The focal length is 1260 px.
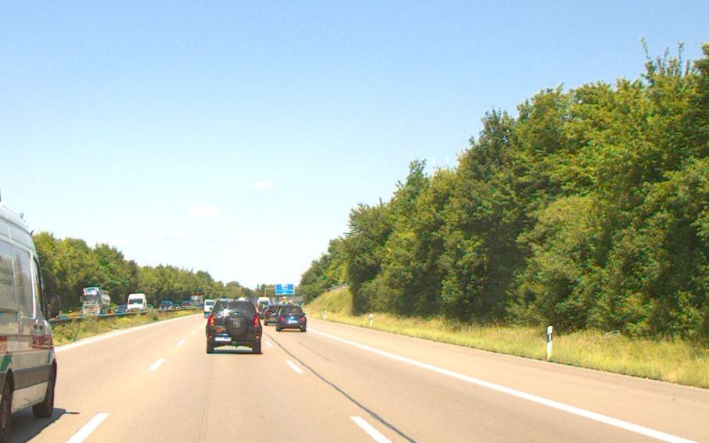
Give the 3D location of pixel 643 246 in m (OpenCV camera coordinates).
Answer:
(9.51, 0.80, 42.88)

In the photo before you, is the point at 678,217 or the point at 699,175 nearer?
the point at 699,175

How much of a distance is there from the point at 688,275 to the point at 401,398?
1943cm

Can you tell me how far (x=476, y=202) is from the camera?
63.2 meters

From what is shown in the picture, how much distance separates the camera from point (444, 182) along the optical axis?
257ft

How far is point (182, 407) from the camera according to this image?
18.5m

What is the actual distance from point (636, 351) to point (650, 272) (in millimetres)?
5865

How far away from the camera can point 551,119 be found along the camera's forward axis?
59743 millimetres

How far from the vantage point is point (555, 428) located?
1633cm

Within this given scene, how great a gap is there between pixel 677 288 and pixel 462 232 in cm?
3256

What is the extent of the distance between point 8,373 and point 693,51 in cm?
3541

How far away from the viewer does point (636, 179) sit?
149 ft

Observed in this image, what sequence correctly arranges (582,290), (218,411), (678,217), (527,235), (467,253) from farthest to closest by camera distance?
(467,253)
(527,235)
(582,290)
(678,217)
(218,411)

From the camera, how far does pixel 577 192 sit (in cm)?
5781

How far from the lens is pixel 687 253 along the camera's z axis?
38.8 m

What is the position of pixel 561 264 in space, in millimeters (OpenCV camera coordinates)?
(7827, 1583, 48703)

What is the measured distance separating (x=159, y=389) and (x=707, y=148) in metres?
21.6

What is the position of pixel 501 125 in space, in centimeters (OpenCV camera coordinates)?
(726, -452, 6445)

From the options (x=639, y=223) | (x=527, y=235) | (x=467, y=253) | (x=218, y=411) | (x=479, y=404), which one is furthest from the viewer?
(x=467, y=253)

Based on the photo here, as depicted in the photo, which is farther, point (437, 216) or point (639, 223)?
point (437, 216)

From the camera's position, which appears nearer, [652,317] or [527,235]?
[652,317]

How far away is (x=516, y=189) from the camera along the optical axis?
201 feet

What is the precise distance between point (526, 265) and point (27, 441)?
47957 millimetres
